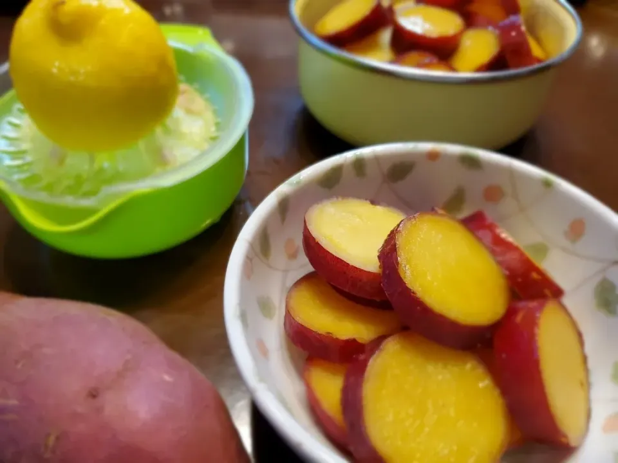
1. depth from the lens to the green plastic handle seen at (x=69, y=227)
Around 344 millimeters.
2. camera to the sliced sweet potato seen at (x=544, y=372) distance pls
297 millimeters.
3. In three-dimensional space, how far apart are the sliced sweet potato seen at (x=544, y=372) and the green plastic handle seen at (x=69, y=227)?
approx 190 millimeters
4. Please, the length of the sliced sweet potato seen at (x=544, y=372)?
It measures roughly 52 millimeters.
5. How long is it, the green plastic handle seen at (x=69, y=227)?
I make the green plastic handle seen at (x=69, y=227) about 54 millimeters.
